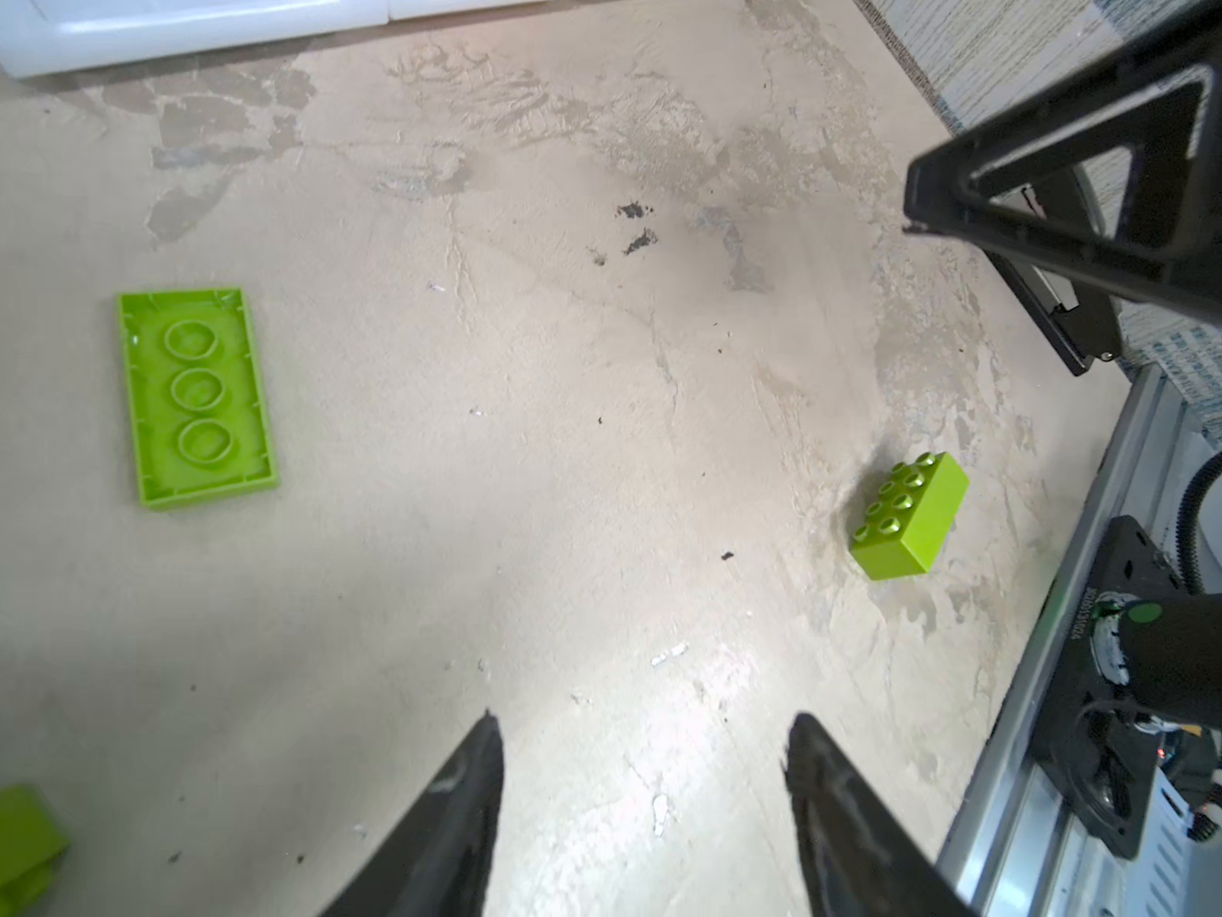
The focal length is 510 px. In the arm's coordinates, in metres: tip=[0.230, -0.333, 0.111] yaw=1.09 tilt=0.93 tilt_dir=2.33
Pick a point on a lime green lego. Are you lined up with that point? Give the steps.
Lime green lego: pixel (900, 536)
Spot straight below the gripper: (529, 708)
Gap right in the picture ≈ 0.156 m
Gap up in the picture ≈ 0.062 m
Picture right, in the arm's axes = (cos(yaw), sin(yaw)) = (cos(1.09), sin(1.09)) = (0.462, 0.887)
Picture up, in the arm's axes = (-sin(yaw), cos(yaw)) = (-0.887, 0.462)
Move = gap right · picture right + gap up · picture up = 0.156 · (0.462, 0.887) + 0.062 · (-0.887, 0.462) = (0.017, 0.167) m
Target = tip + move = (0.230, -0.333) + (0.017, 0.167) = (0.247, -0.166) m
Length of the move = √(0.017² + 0.167²) = 0.168 m
Lined up (within 0.02 m)? 0.168 ≥ 0.02, so no
